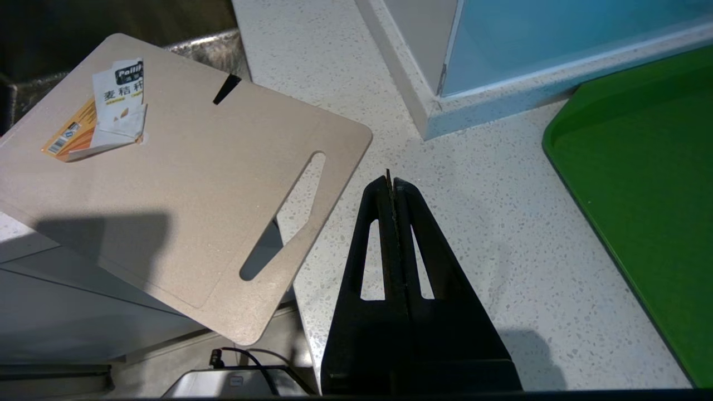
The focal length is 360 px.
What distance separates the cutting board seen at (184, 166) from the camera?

about 37.4 cm

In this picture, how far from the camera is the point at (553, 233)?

about 32.8 cm

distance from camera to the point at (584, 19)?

about 31.0 cm

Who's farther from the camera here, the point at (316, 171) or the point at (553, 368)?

the point at (316, 171)

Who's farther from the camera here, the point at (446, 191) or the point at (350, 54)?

the point at (350, 54)

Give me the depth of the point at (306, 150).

about 37.6 cm

